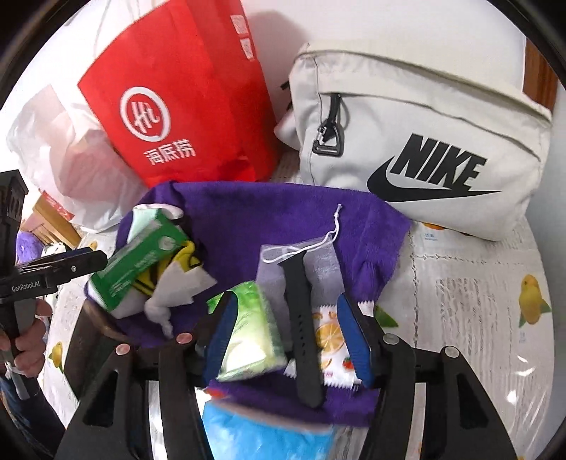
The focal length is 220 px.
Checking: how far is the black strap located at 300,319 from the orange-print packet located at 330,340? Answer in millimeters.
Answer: 30 millimeters
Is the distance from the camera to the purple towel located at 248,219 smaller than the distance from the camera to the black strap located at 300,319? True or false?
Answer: False
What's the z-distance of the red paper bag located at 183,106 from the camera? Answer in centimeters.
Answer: 17.9 centimeters
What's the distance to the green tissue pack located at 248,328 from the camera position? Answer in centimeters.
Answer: 15.4 centimeters
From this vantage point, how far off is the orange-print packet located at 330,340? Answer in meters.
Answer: 0.145 meters
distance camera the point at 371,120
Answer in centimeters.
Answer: 16.2 centimeters
